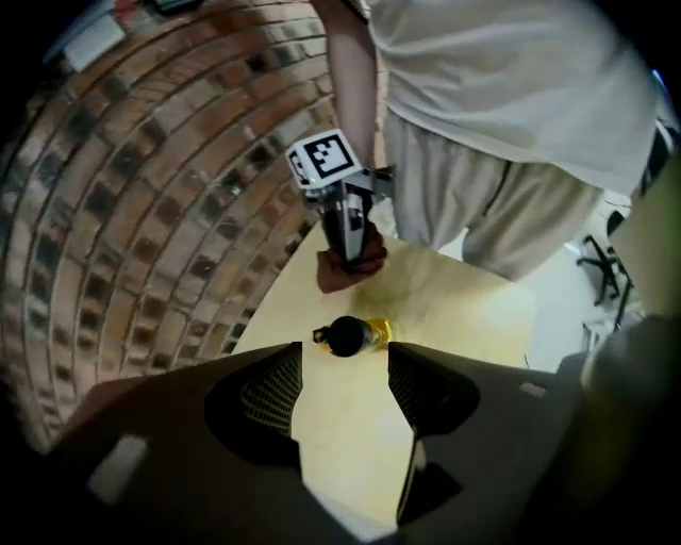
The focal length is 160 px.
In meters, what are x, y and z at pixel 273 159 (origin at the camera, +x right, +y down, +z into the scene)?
(-0.158, -0.252, 0.313)

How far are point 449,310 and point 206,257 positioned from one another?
503mm

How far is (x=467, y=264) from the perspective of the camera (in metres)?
0.30

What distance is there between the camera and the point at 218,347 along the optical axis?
35.5 centimetres

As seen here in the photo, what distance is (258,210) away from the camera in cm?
33.7

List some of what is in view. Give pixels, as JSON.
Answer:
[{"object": "small yellow bottle", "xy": [355, 334]}]

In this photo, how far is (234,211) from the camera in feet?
0.96

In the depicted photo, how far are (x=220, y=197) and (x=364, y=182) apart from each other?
279mm

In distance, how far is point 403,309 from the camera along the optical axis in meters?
0.31

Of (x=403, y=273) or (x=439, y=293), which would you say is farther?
(x=403, y=273)

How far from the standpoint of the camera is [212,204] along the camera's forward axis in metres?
0.25

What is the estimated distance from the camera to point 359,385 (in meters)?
0.27

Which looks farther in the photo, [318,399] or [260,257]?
[260,257]

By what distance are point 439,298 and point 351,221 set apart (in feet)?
0.76

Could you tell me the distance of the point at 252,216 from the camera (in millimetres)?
333

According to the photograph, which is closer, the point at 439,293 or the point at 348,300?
the point at 439,293

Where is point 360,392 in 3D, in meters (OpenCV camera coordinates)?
(0.034, 0.239, 0.262)

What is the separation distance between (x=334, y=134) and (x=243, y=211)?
0.26 metres
